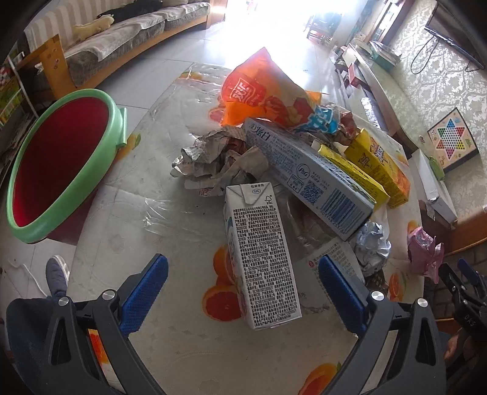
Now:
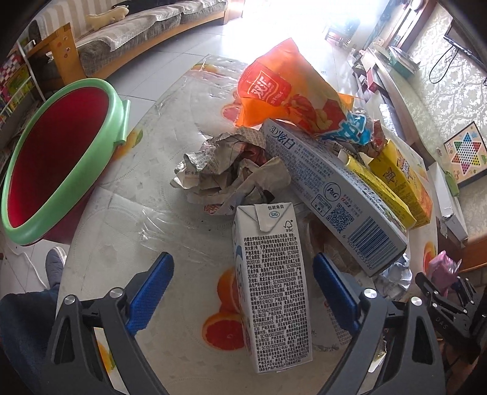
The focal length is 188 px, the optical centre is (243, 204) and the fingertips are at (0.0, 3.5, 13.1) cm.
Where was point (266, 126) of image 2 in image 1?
[246, 124]
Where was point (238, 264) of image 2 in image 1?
[230, 235]
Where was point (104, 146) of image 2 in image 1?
[108, 149]
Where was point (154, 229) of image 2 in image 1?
[156, 216]
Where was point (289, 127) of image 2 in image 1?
[266, 123]
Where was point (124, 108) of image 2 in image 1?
[122, 115]
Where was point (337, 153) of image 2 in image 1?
[311, 143]
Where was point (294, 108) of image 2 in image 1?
[270, 107]
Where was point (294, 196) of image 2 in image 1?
[273, 179]
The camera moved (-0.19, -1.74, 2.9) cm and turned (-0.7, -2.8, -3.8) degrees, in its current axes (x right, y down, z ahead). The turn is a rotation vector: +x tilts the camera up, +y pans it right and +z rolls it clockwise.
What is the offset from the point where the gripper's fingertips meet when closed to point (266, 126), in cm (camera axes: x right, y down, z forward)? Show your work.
Same point in image 1: (246, 124)
Lens distortion: small
Without the rotation = (246, 124) rotated by (0.7, 2.8, 3.8) degrees = (261, 122)
Parallax in x = 261 - 266 = -5 px, too small to triangulate
Depth by eye ≈ 14.7 cm
Right of the camera ≈ 1.9 cm
Down from the camera ≈ -6.6 cm
Offset = (right, down, depth) - fingertips = (1.9, -6.6, 14.7) - (0.0, 3.5, 13.1) = (1.9, -10.1, 1.6) cm
Between the fingers? no
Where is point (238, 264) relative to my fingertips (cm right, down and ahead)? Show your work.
Same point in image 1: (230, 235)
Lens distortion: small
Without the rotation = (230, 235) rotated by (0.7, 2.8, 3.8) degrees = (237, 232)
Parallax in y = 232 - 264 = -32 px
Pixels from centre = 232 - 204 = 28 px
Depth = (focal length * move down - pixels from centre * move ahead) / parallax = (188 * (-1.74) - 28 * 2.9) / (-32) = (-327.12 - 81.2) / (-32) = -408.32 / (-32) = 12.8 cm
Right of the camera ≈ -0.4 cm
Down from the camera ≈ 4.3 cm
Offset = (right, down, depth) - fingertips = (-0.4, 4.3, 12.8) - (0.0, 3.5, 13.1) = (-0.4, 0.8, -0.3) cm
Between the fingers? yes
